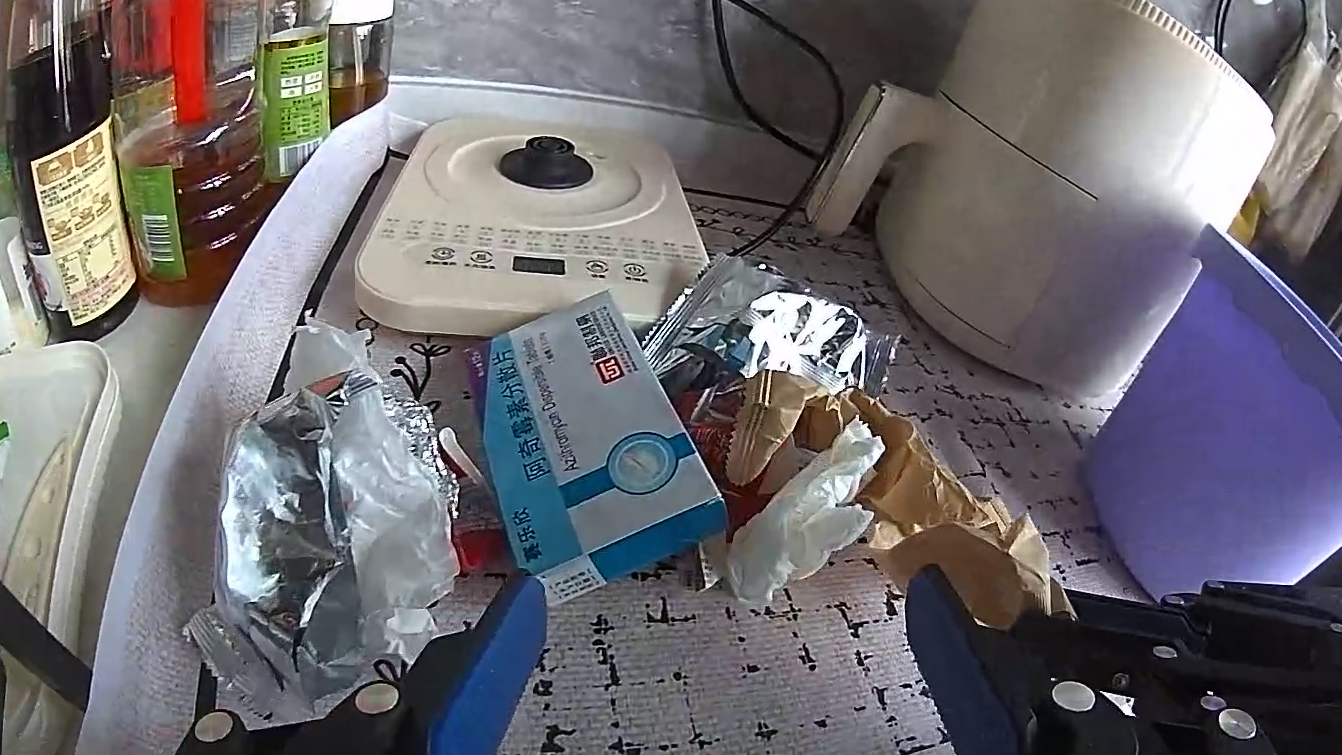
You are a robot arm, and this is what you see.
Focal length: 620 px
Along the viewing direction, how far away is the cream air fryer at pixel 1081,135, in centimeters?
Roughly 26.2 cm
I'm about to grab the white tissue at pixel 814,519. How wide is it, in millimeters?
Roughly 25 mm
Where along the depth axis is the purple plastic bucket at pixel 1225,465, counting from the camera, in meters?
Roughly 0.211 m
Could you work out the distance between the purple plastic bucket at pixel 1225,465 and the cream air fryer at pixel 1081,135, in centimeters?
Roughly 18.4 cm
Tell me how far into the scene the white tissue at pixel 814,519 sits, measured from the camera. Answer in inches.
Roughly 6.9 in
